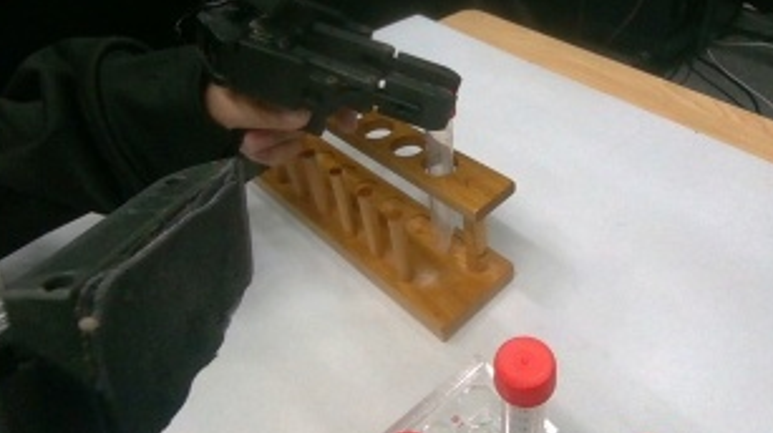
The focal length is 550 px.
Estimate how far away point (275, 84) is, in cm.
27.4
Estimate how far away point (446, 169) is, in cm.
33.3
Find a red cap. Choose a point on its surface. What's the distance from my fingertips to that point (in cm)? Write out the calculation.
Where the fingertips would meet: pixel (503, 179), depth ≈ 11.2 cm
Red cap: pixel (524, 366), depth ≈ 18.1 cm
Forward = object depth − fingertip depth = 18.1 − 11.2 = 6.9 cm
Right of the fingertips ≈ 1.3 cm
Down from the fingertips ≈ 6.6 cm
Straight-line distance = √(forward² + right² + down²) = √(6.9² + 1.3² + 6.6²) = 9.6 cm
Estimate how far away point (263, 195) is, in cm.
45.2
